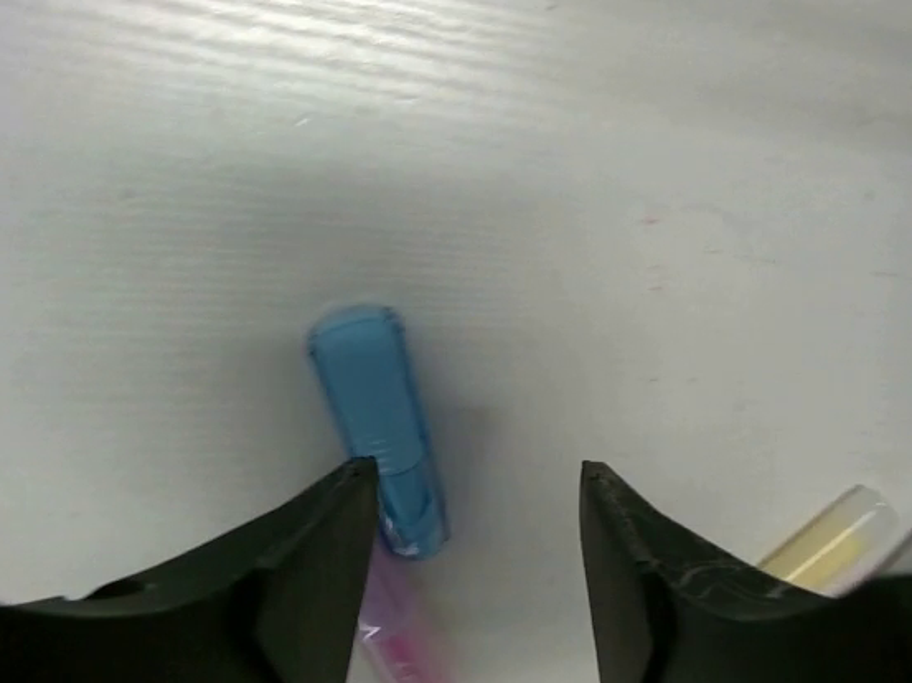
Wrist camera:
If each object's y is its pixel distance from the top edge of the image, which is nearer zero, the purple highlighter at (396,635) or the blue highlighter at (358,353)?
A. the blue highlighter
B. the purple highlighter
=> A
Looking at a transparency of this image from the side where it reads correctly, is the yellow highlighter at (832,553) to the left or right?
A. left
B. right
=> B
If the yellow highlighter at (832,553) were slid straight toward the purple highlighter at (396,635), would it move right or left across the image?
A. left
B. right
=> A
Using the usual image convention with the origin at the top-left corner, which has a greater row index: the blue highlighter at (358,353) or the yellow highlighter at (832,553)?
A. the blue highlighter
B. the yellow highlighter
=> B
